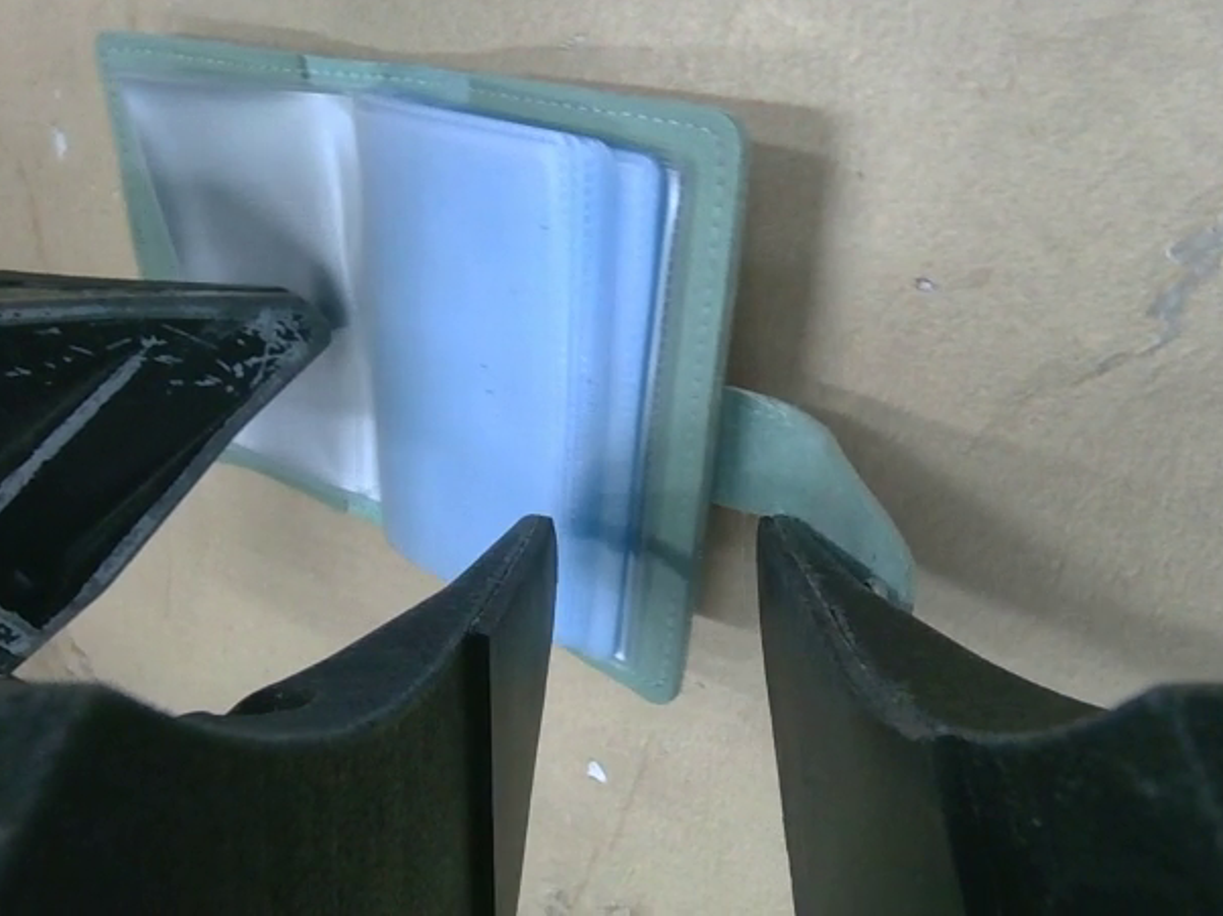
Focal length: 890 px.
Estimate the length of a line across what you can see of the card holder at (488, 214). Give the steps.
Actual span ≈ 12.7 cm
Edges: (387, 64), (634, 687)
Span in the image = √((634 − 387)² + (687 − 64)²) = 670 px
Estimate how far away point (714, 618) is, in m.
0.177
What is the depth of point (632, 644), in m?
0.166
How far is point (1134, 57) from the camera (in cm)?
11.2
